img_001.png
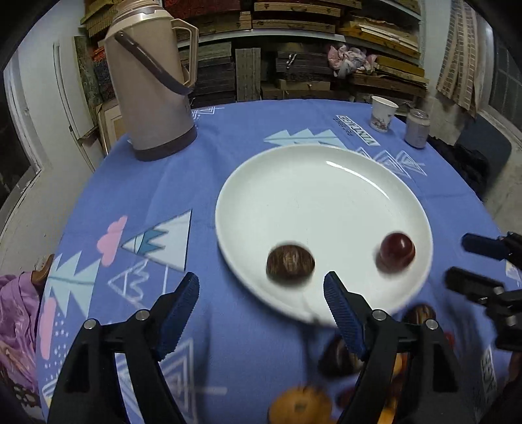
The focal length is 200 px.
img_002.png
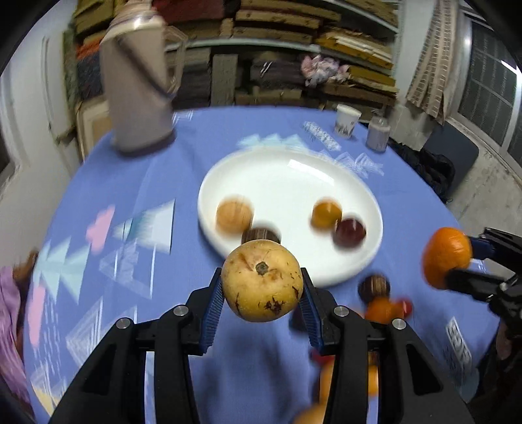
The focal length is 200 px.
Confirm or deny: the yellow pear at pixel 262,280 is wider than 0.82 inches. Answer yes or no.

yes

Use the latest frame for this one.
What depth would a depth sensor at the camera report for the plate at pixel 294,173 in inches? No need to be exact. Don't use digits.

thirteen inches

